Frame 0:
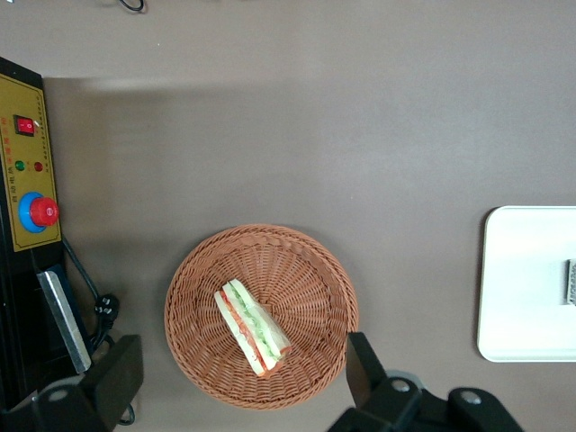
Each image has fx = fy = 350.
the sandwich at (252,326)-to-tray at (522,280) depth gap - 85 millimeters.
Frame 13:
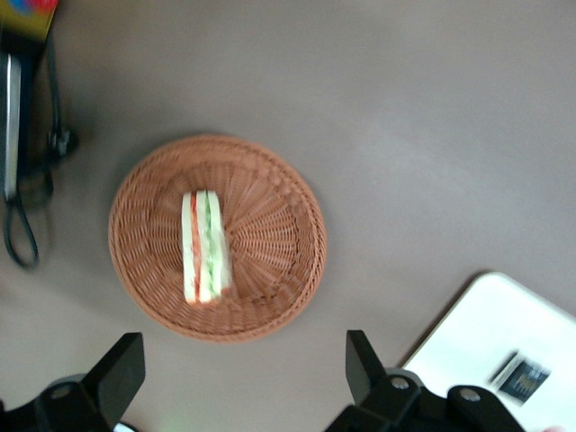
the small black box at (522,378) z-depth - 573 millimeters.
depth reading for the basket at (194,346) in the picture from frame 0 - 556 millimeters.
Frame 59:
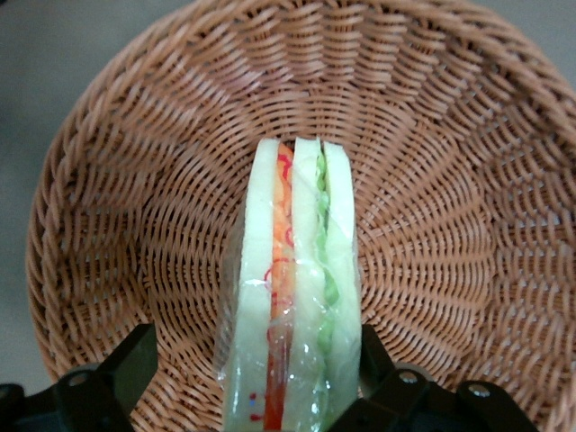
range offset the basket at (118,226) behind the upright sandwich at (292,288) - 53 millimeters.
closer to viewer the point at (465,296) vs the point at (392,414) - The point at (392,414).
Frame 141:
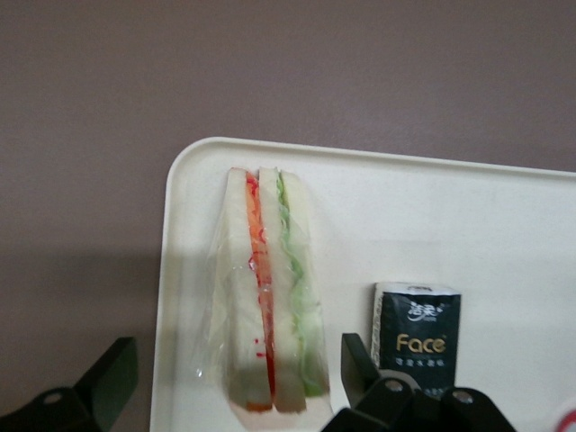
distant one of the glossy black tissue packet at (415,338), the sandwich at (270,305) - The glossy black tissue packet.
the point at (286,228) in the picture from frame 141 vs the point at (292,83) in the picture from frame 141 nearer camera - The point at (286,228) in the picture from frame 141.
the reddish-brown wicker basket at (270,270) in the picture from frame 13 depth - 524 millimeters.
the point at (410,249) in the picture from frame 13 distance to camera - 530 millimeters.
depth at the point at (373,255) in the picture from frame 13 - 533 millimeters.
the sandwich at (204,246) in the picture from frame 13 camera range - 442 millimeters.
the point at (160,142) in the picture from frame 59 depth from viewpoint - 193 millimeters.
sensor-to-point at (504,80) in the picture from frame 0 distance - 550 millimeters.
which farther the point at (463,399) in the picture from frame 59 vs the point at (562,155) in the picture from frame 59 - The point at (562,155) in the picture from frame 59.
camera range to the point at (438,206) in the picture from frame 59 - 203 millimeters.
